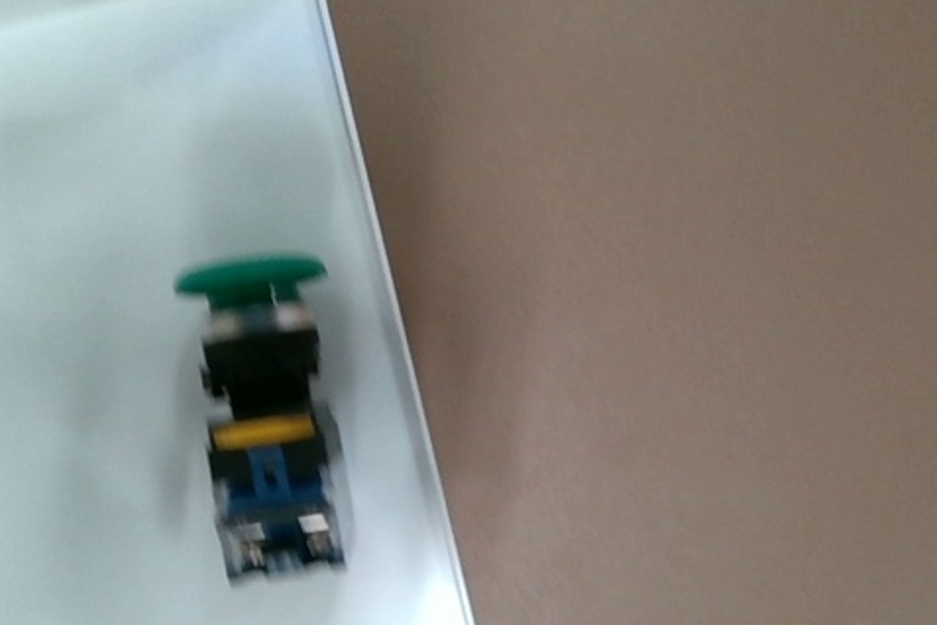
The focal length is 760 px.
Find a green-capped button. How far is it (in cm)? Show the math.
Location: (258, 407)
Edge pixels: (247, 258), (292, 569)
Size in the image = √((292 - 247)² + (569 - 258)²) = 314 px
True size ≈ 8.0 cm
Depth = focal length × true size / size in the image = 760 × 8.0 / 314 = 19.4 cm
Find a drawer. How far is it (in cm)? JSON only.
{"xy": [14, 331], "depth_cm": 22.2}
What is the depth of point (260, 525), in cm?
18.8
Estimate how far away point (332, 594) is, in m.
0.222
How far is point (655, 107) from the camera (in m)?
0.284
